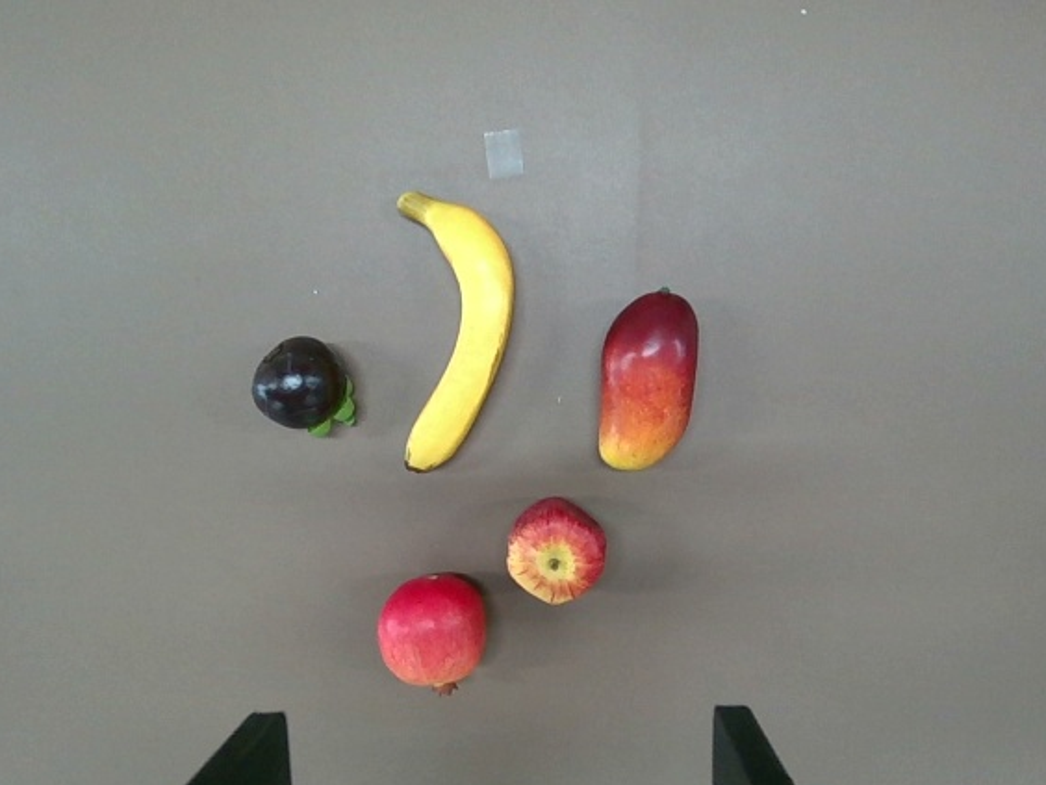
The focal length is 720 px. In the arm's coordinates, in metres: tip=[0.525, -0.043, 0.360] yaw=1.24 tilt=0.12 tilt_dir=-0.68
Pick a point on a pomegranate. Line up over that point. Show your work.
Pomegranate: pixel (431, 630)
Going straight down, the gripper lands at: (558, 436)
Offset right in the picture ≈ -0.085 m
Offset up in the picture ≈ -0.119 m
Picture right, in the arm's axes = (cos(yaw), sin(yaw)) = (cos(1.24), sin(1.24)) = (0.325, 0.946)
Picture up, in the arm's axes = (-sin(yaw), cos(yaw)) = (-0.946, 0.325)
Move = offset right · picture right + offset up · picture up = -0.085 · (0.325, 0.946) + (-0.119) · (-0.946, 0.325) = (0.085, -0.119) m
Goal = tip + move = (0.525, -0.043) + (0.085, -0.119) = (0.610, -0.162) m
Length of the move = √(0.085² + (-0.119)²) = 0.146 m
Lined up before the move (within 0.02 m)? 0.146 ≥ 0.02, so no
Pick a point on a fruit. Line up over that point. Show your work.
Fruit: pixel (650, 347)
Going straight down, the gripper lands at: (558, 436)
Offset right in the picture ≈ 0.061 m
Offset up in the picture ≈ 0.065 m
Picture right, in the arm's axes = (cos(yaw), sin(yaw)) = (cos(1.24), sin(1.24)) = (0.325, 0.946)
Picture up, in the arm's axes = (-sin(yaw), cos(yaw)) = (-0.946, 0.325)
Move = offset right · picture right + offset up · picture up = 0.061 · (0.325, 0.946) + 0.065 · (-0.946, 0.325) = (-0.042, 0.079) m
Goal = tip + move = (0.525, -0.043) + (-0.042, 0.079) = (0.483, 0.036) m
Length of the move = √((-0.042)² + 0.079²) = 0.089 m
Lined up before the move (within 0.02 m)? 0.089 ≥ 0.02, so no
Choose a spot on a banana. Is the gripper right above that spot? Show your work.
Banana: pixel (473, 249)
Going straight down, the gripper lands at: (558, 436)
Offset right in the picture ≈ -0.052 m
Offset up in the picture ≈ 0.130 m
Picture right, in the arm's axes = (cos(yaw), sin(yaw)) = (cos(1.24), sin(1.24)) = (0.325, 0.946)
Picture up, in the arm's axes = (-sin(yaw), cos(yaw)) = (-0.946, 0.325)
Move = offset right · picture right + offset up · picture up = -0.052 · (0.325, 0.946) + 0.130 · (-0.946, 0.325) = (-0.140, -0.007) m
Goal = tip + move = (0.525, -0.043) + (-0.140, -0.007) = (0.385, -0.050) m
Length of the move = √((-0.140)² + (-0.007)²) = 0.140 m
Lined up (within 0.02 m)? 0.140 ≥ 0.02, so no
